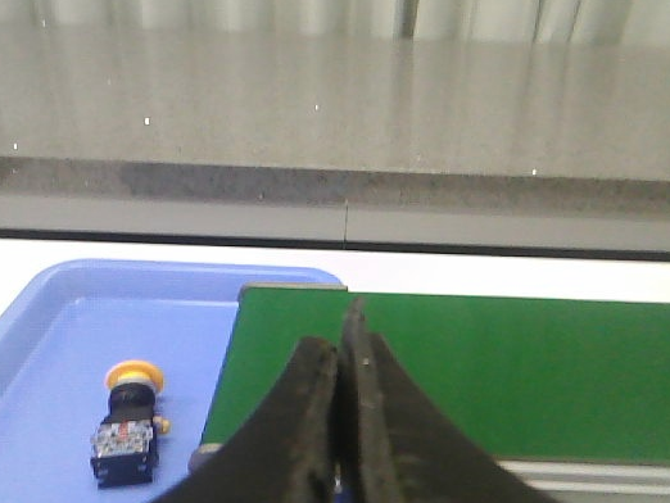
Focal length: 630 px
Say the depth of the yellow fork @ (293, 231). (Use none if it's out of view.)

none

Where in the image can you see a blue tray? (Use none if it's out of view.)

(5, 465)

